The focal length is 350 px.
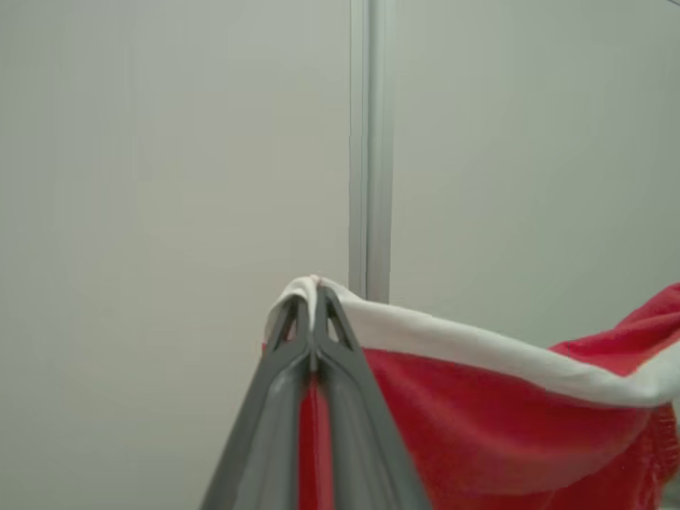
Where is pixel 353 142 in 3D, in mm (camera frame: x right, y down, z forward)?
(19, -151, 476)

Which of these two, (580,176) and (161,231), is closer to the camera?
(161,231)

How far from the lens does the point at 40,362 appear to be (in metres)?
0.340

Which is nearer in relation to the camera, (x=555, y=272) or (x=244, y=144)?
(x=244, y=144)

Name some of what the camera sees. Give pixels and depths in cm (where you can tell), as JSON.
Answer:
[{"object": "garment", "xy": [489, 433]}, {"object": "metal strip", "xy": [375, 142], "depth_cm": 48.7}, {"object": "pale wall", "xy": [77, 212], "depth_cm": 34.7}, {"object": "white band", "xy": [467, 342]}]

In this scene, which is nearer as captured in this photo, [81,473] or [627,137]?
[81,473]

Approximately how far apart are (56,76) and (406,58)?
0.408 meters

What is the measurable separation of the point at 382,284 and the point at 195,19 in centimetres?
40.8

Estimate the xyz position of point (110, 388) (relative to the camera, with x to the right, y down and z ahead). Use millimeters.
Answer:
(-265, 154, 373)

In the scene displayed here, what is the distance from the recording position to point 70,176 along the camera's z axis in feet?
1.115

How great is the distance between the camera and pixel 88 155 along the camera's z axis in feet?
1.133

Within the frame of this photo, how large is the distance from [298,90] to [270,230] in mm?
179

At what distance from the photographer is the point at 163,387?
39.9cm

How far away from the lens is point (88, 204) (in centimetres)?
35.0

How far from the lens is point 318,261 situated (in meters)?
0.486

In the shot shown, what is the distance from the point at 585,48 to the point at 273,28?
1.714 feet

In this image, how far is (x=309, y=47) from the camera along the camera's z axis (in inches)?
17.27

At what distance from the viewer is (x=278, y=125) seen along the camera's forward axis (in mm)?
433
